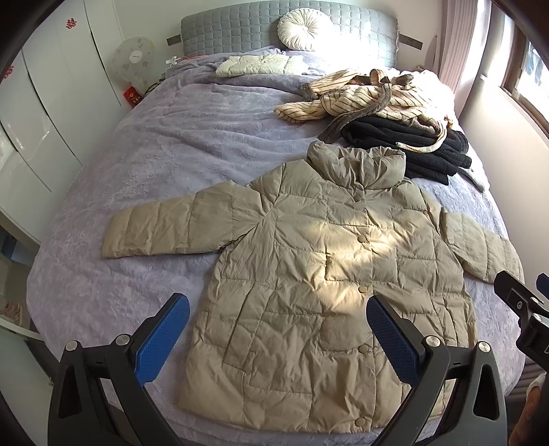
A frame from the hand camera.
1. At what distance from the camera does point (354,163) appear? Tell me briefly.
The depth is 0.441 metres.
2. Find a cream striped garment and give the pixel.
(371,96)
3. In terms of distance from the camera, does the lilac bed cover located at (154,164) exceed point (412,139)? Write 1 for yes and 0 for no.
1
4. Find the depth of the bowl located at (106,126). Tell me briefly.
I'd need a view that shows the bowl, and this one doesn't.
